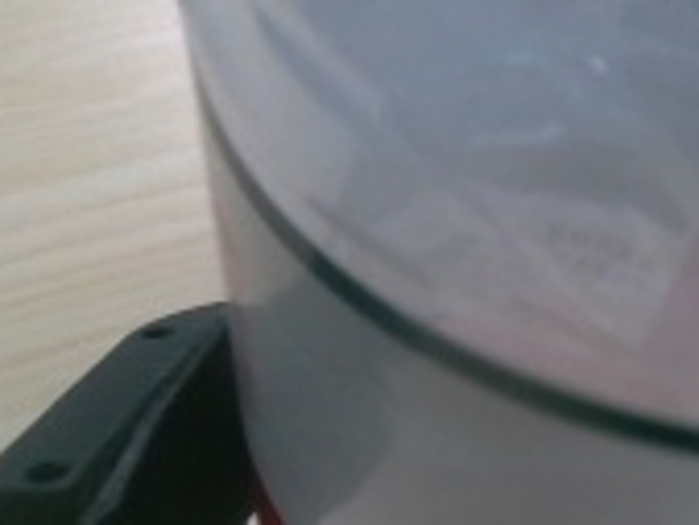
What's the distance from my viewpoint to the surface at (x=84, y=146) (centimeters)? 23.5 cm.
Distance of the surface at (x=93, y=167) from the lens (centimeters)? 23.0 cm.
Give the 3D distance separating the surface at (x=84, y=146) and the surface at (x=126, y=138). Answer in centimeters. 1.0 cm.
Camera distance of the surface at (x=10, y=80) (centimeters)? 25.1 cm.
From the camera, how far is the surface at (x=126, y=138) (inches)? 9.4 in.
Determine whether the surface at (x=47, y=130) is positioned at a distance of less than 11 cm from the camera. No.
